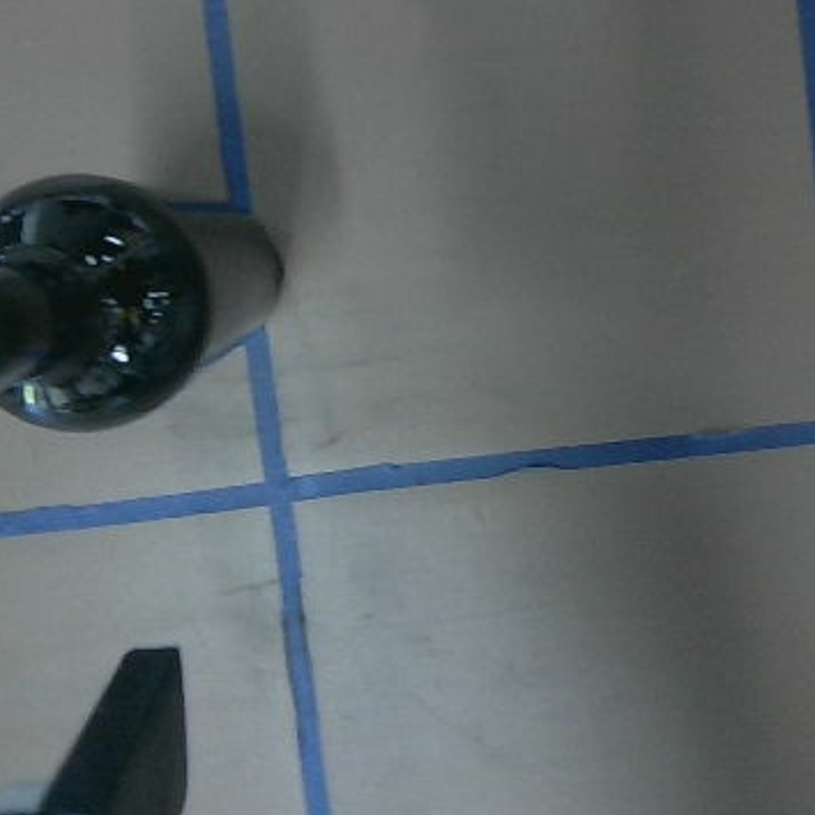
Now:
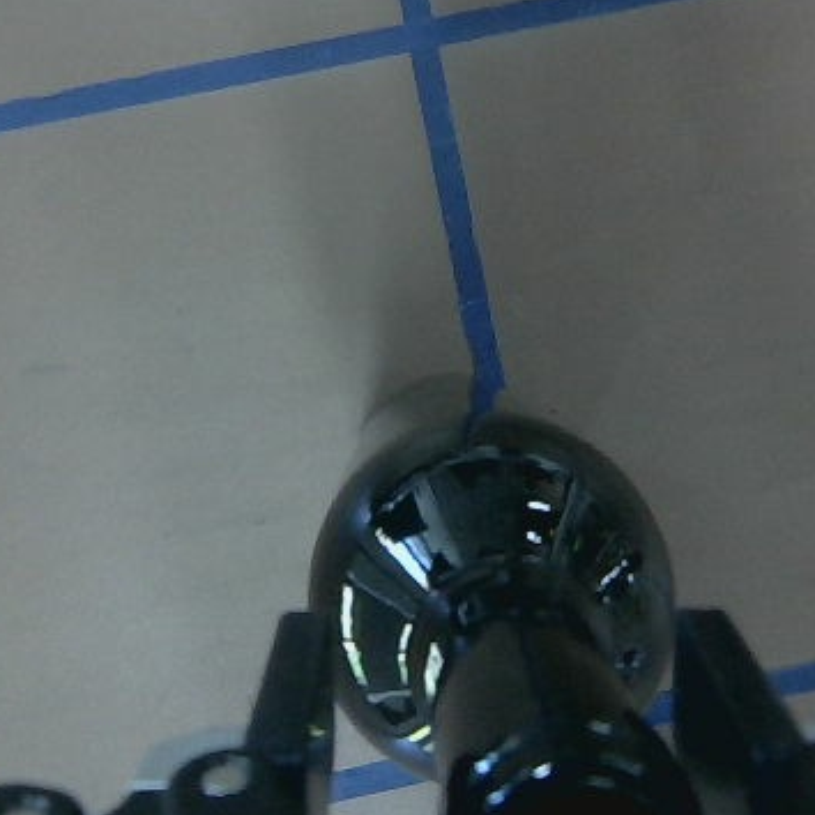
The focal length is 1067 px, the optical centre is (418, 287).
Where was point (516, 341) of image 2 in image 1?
[264, 176]
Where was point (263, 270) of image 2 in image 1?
[63, 100]
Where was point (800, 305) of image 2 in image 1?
[499, 165]
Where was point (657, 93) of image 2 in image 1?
out of view
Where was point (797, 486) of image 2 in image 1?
[484, 313]
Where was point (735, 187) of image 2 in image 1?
[455, 63]
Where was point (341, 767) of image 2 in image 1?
[100, 501]
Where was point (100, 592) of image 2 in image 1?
out of view
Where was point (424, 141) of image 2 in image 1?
[201, 4]
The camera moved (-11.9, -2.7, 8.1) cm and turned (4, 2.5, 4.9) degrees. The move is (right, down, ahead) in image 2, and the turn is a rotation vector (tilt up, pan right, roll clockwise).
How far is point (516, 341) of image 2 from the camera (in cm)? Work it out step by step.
Same point in image 1: (264, 176)
Lens distortion: small
With the camera's turn undone = (264, 176) rotated by (-4, -2.5, -4.9) degrees = (211, 266)
Disparity in x = 211 − 516 = -305 px
Pixels from centre = 211 − 418 = -207 px
Depth = (focal length × move right − pixels from centre × move ahead) ÷ disparity = (1067 × (-11.9) − (-207) × 8.1) ÷ (-305) = (-12697.3 − (-1676.7)) ÷ (-305) = -11020.6 ÷ (-305) = 36.1 cm
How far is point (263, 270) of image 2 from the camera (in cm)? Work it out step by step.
Same point in image 1: (63, 100)
Lens distortion: small
With the camera's turn undone = (63, 100) rotated by (-4, -2.5, -4.9) degrees = (2, 207)
Disparity in x = 2 − 263 = -261 px
Pixels from centre = 2 − 418 = -416 px
Depth = (focal length × move right − pixels from centre × move ahead) ÷ disparity = (1067 × (-11.9) − (-416) × 8.1) ÷ (-261) = (-12697.3 − (-3369.6)) ÷ (-261) = -9327.7 ÷ (-261) = 35.7 cm
